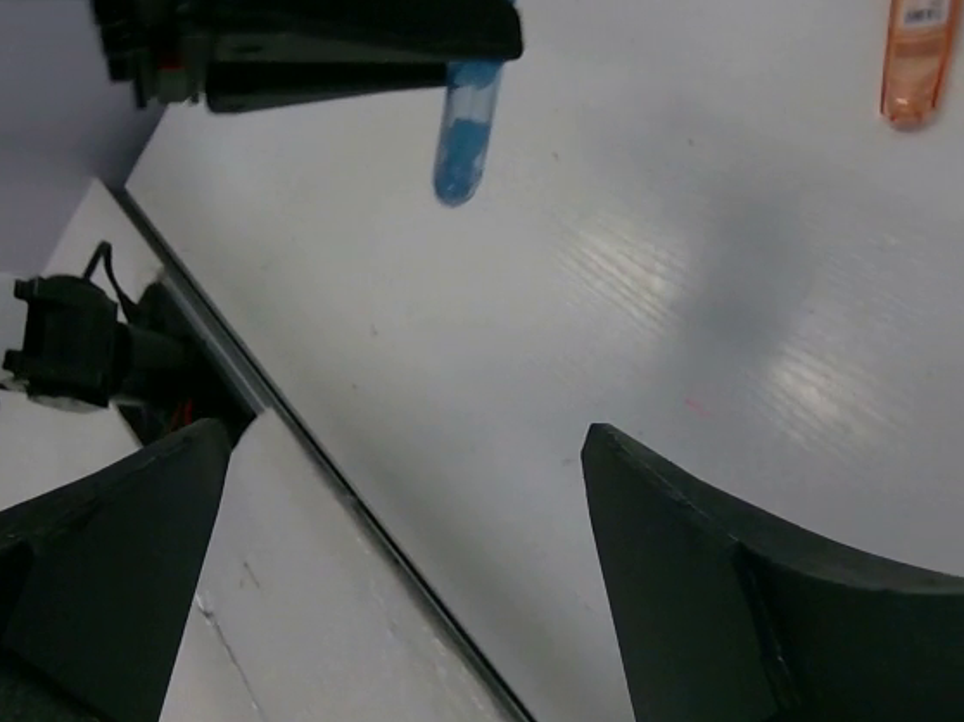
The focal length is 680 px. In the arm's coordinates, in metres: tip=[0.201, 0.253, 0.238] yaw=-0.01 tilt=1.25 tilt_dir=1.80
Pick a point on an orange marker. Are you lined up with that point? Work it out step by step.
Orange marker: pixel (902, 97)
Where the gripper would land if lowered vertically: (692, 503)
Error right in the image ≈ 0.112 m
Error up in the image ≈ 0.166 m
Image right, in the arm's axes = (cos(yaw), sin(yaw)) = (cos(-0.01), sin(-0.01)) = (1.000, -0.010)
Image up, in the arm's axes = (-sin(yaw), cos(yaw)) = (0.010, 1.000)
Move = error right × image right + error up × image up = 0.112 × (1.000, -0.010) + 0.166 × (0.010, 1.000) = (0.114, 0.165) m
Goal = tip + move = (0.201, 0.253) + (0.114, 0.165) = (0.315, 0.418) m
Distance to move = √(0.114² + 0.165²) = 0.201 m
Lined up (within 0.02 m)? 0.201 ≥ 0.02, so no
